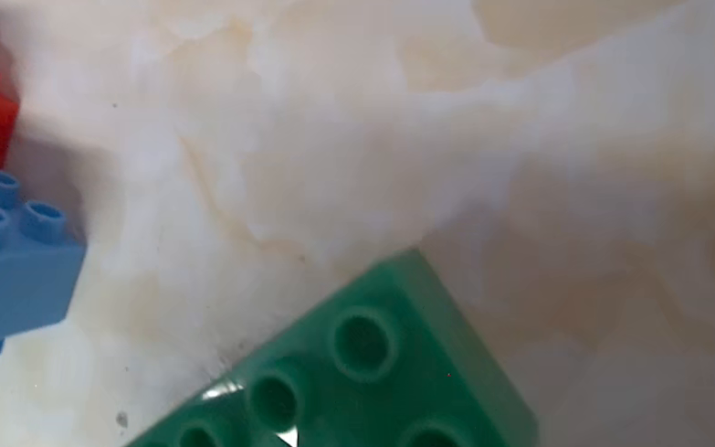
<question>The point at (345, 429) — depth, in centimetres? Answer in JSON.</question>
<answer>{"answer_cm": 9.0}</answer>
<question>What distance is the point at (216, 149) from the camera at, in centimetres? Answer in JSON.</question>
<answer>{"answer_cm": 12.0}</answer>
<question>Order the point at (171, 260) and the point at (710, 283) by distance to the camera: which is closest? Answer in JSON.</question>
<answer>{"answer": "point at (710, 283)"}</answer>
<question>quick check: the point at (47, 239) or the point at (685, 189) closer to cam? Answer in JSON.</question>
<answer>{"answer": "point at (685, 189)"}</answer>
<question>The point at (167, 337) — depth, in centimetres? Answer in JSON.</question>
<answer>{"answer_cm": 12.4}</answer>
